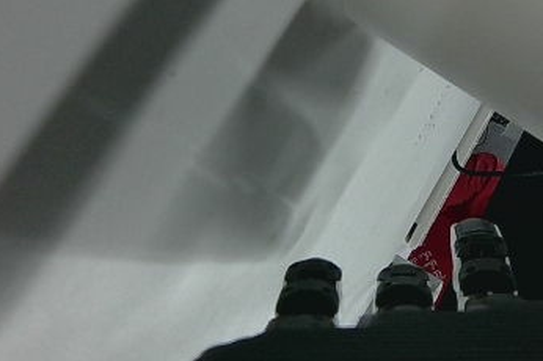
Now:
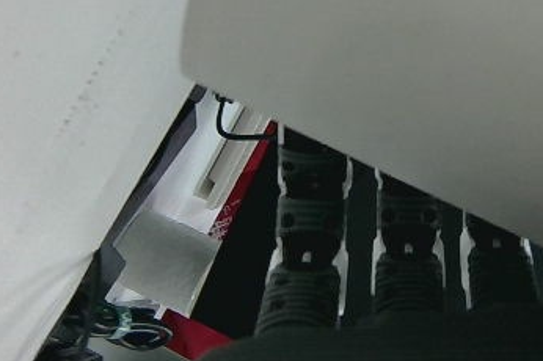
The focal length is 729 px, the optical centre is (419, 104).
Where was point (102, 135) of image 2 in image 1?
[428, 155]
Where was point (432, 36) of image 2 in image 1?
out of view
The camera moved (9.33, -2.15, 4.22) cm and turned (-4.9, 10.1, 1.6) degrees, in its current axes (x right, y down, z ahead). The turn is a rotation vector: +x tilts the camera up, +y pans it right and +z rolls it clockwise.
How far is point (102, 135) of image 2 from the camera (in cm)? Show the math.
Match in image 1: (428, 155)
Lens distortion: small
With the camera's turn undone = (428, 155) rotated by (4.9, -10.1, -1.6) degrees = (299, 94)
Shift in x = 299 − 102 = 197 px
Pixels from centre = 299 − 419 = -120 px
Depth = (focal length × move right − pixels from centre × move ahead) / shift = (729 × 9.33 − (-120) × 4.22) / 197 = (6801.57 − (-506.4)) / 197 = 7307.97 / 197 = 37.1 cm
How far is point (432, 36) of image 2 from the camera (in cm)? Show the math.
Match in image 1: out of view, so can't triangulate
Estimated depth ≈ 12.1 cm
